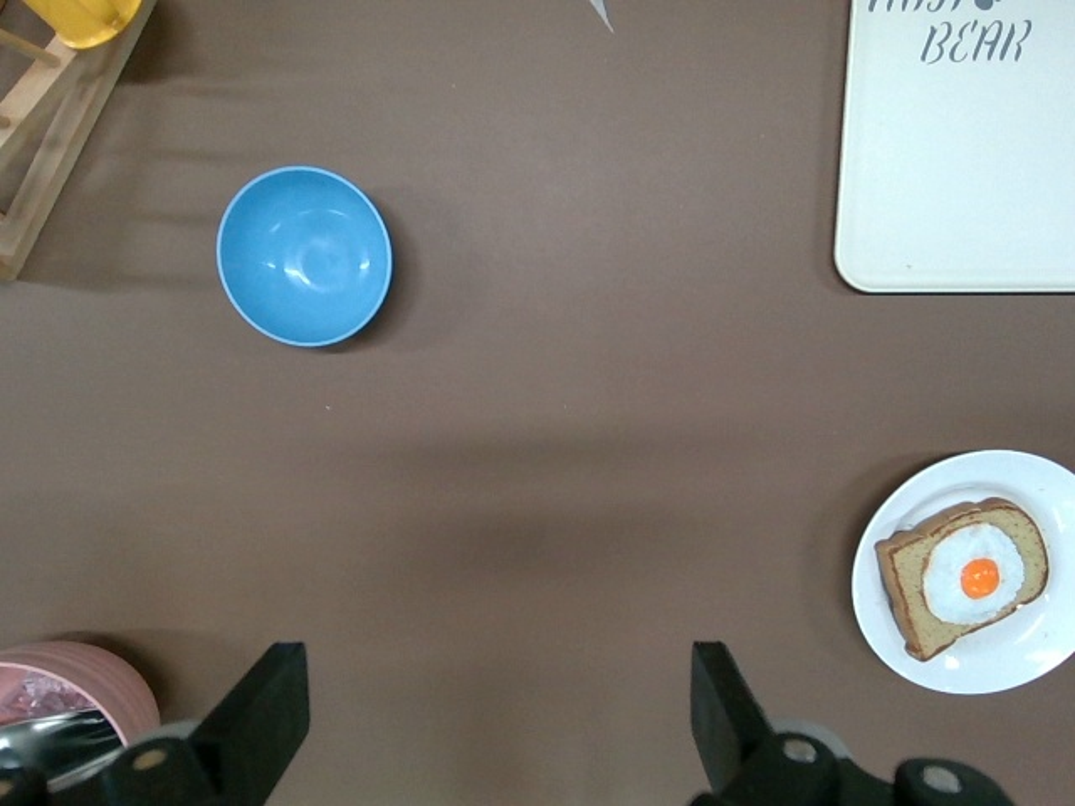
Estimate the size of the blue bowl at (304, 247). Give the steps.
True size ≈ 13.7 cm
Edges: (304, 167), (304, 346)
Size in the image = 346 - 167 = 179 px
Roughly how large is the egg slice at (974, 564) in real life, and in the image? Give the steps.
True size ≈ 8.8 cm
Edges: (974, 524), (974, 623)
Size in the image = 623 - 524 = 99 px
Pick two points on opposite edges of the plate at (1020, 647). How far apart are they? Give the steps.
True size ≈ 21.5 cm
Edges: (963, 455), (963, 692)
Size in the image = 692 - 455 = 237 px
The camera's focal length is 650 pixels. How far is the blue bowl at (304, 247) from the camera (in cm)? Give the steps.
Distance from the camera = focal length × true size / size in the image = 650 × 13.7 / 179 = 49.7 cm
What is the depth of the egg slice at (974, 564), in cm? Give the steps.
Distance from the camera = focal length × true size / size in the image = 650 × 8.8 / 99 = 57.8 cm
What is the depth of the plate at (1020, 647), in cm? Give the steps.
Distance from the camera = focal length × true size / size in the image = 650 × 21.5 / 237 = 59.0 cm
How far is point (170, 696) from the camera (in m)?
0.618
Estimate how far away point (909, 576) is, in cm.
55.0
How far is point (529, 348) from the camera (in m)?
0.559
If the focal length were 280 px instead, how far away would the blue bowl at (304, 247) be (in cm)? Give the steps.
Distance from the camera = focal length × true size / size in the image = 280 × 13.7 / 179 = 21.4 cm
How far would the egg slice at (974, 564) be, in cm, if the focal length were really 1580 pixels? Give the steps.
Distance from the camera = focal length × true size / size in the image = 1580 × 8.8 / 99 = 140.4 cm
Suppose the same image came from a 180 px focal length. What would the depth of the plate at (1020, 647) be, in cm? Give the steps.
Distance from the camera = focal length × true size / size in the image = 180 × 21.5 / 237 = 16.3 cm
